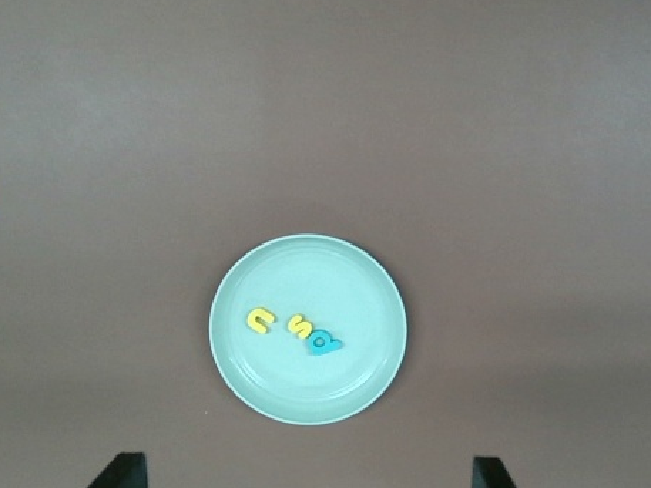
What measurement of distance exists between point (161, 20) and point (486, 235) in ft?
1.26

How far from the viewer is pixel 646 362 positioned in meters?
0.56

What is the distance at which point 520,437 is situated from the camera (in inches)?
22.75

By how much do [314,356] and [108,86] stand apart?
34.2cm

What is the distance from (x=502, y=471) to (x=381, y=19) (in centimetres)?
49.2

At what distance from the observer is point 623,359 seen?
563 mm

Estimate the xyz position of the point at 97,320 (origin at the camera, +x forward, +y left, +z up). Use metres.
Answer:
(0.590, 0.241, -0.082)

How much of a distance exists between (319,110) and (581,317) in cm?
34.5

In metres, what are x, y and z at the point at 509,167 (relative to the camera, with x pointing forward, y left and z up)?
(0.549, -0.185, 0.077)

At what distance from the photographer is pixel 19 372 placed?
60.1 centimetres

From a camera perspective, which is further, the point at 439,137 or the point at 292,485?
the point at 292,485

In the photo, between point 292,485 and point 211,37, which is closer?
point 211,37

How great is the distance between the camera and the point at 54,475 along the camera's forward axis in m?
0.61

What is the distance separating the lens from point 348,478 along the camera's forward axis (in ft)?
1.95

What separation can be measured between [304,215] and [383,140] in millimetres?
110

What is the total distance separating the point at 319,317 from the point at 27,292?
30.9 centimetres

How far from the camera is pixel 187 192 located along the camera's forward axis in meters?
0.57

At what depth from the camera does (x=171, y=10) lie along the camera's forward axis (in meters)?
0.55

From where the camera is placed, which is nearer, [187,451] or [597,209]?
[597,209]

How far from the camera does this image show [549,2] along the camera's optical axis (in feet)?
1.74

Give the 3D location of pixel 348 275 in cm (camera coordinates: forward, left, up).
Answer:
(56.3, -2.4, -3.2)
